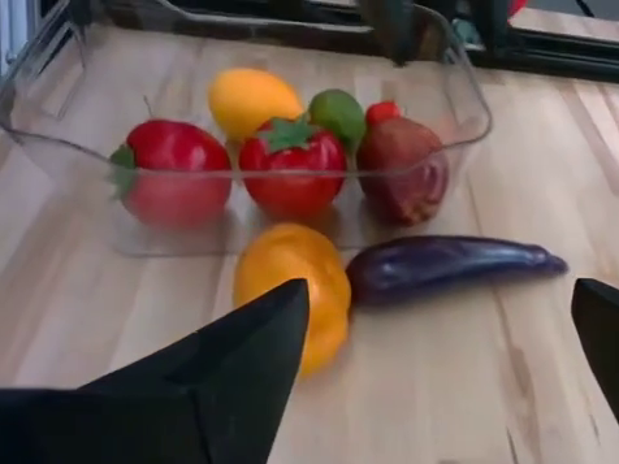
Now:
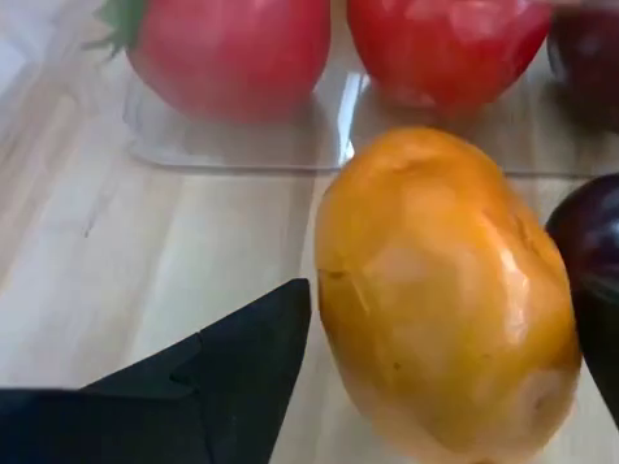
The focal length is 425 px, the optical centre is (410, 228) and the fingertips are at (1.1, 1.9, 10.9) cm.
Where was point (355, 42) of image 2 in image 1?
[246, 186]
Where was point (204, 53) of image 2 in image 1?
[166, 200]
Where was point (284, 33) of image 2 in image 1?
[207, 188]
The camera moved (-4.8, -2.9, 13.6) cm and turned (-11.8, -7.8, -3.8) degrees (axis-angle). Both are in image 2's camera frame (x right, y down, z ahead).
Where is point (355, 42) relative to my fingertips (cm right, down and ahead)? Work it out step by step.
Same point in image 1: (246, 186)
Lens distortion: small
Corrected for the turn = (246, 186) rotated by (11.8, 7.8, 3.8) degrees = (310, 89)
Parallax in y = 89 - 42 = 47 px
Pixels from centre = 89 - 228 = -139 px
Depth = (focal length * move down - pixels from centre * move ahead) / parallax = (425 * (-2.9) - (-139) * 13.6) / 47 = (-1232.5 - (-1890.4)) / 47 = 657.9 / 47 = 14.0 cm
Right of the camera = (x - centre x) * depth / focal length = (355 - 410) * 14.0 / 425 = -1.8 cm
Down from the camera = (y - centre y) * depth / focal length = (42 - 228) * 14.0 / 425 = -6.1 cm
From the fingertips = (right, down, depth) - fingertips = (-1.8, -6.1, 14.0) - (1.1, 1.9, 10.9) = (-2.9, -8.0, 3.1) cm
Between the fingers? no
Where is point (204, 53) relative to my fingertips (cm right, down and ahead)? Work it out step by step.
Same point in image 1: (166, 200)
Lens distortion: small
Corrected for the turn = (166, 200) rotated by (11.8, 7.8, 3.8) degrees = (235, 100)
Parallax in y = 100 - 53 = 47 px
Pixels from centre = 100 - 228 = -128 px
Depth = (focal length * move down - pixels from centre * move ahead) / parallax = (425 * (-2.9) - (-128) * 13.6) / 47 = (-1232.5 - (-1740.8)) / 47 = 508.3 / 47 = 10.8 cm
Right of the camera = (x - centre x) * depth / focal length = (204 - 410) * 10.8 / 425 = -5.2 cm
Down from the camera = (y - centre y) * depth / focal length = (53 - 228) * 10.8 / 425 = -4.4 cm
From the fingertips = (right, down, depth) - fingertips = (-5.2, -4.4, 10.8) - (1.1, 1.9, 10.9) = (-6.3, -6.3, -0.1) cm
Between the fingers? no
